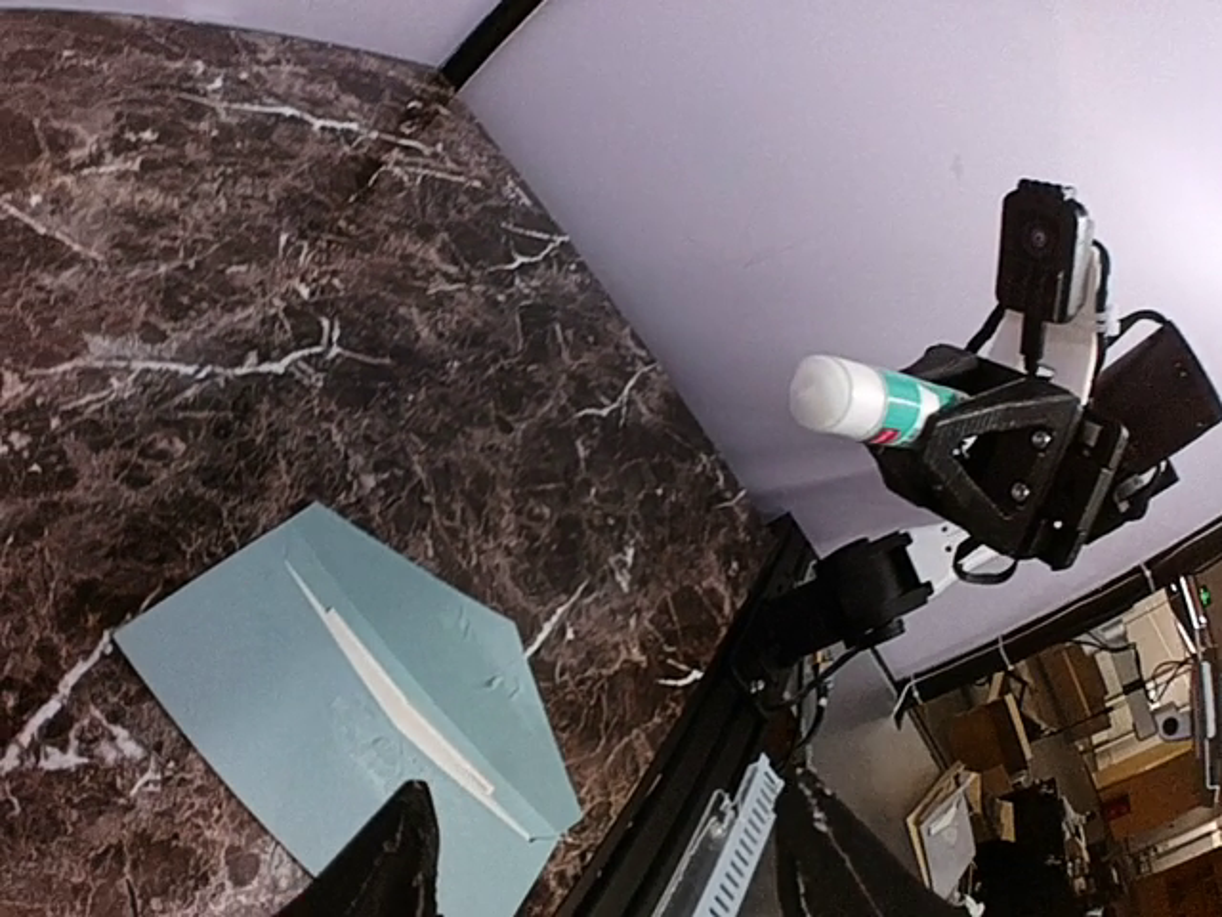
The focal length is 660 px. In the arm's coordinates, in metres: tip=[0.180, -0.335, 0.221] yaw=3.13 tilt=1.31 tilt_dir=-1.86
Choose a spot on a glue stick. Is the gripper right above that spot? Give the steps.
Glue stick: at (850, 400)
Spot straight below the gripper: (235, 862)
Error right in the image ≈ 0.046 m
Error up in the image ≈ 0.097 m
Image right, in the arm's axes = (cos(yaw), sin(yaw)) = (cos(3.13), sin(3.13)) = (-1.000, 0.012)
Image up, in the arm's axes = (-sin(yaw), cos(yaw)) = (-0.012, -1.000)
Move = error right × image right + error up × image up = 0.046 × (-1.000, 0.012) + 0.097 × (-0.012, -1.000) = (-0.047, -0.096) m
Goal = tip + move = (0.180, -0.335) + (-0.047, -0.096) = (0.133, -0.431) m
Distance to move = √((-0.047)² + (-0.096)²) = 0.107 m
Lined up (within 0.02 m)? 0.107 ≥ 0.02, so no
